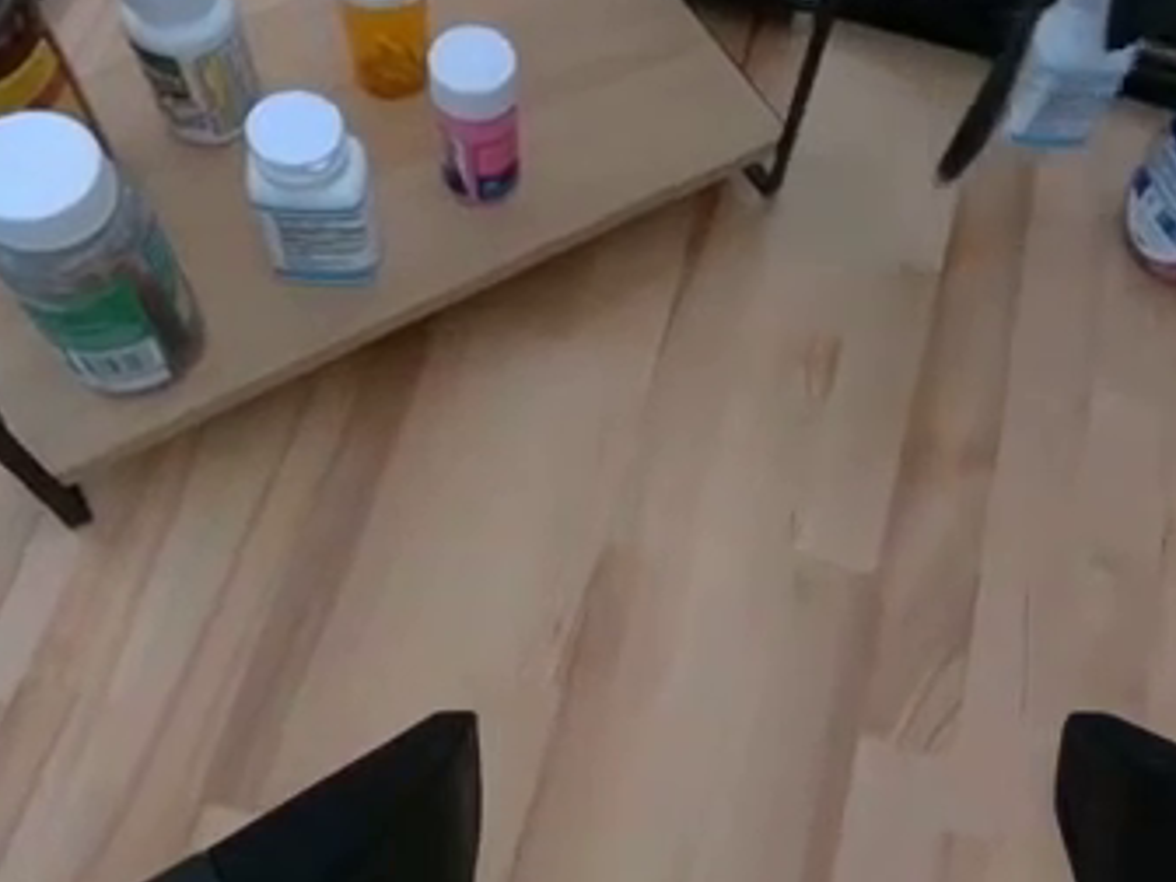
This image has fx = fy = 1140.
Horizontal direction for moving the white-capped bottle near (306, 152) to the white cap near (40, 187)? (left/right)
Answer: Left.
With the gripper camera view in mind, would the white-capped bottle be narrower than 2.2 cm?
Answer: Nope.
